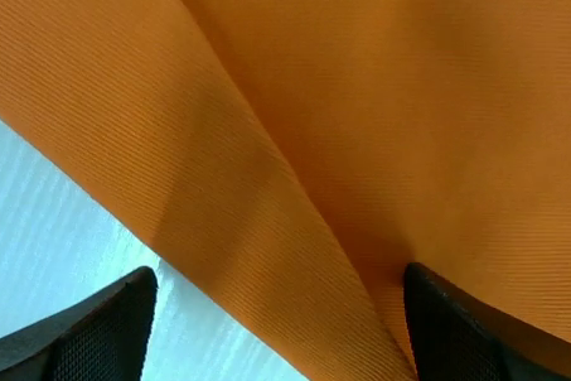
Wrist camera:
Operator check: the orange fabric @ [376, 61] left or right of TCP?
right
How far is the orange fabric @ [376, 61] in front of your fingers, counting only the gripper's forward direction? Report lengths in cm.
3.7 cm
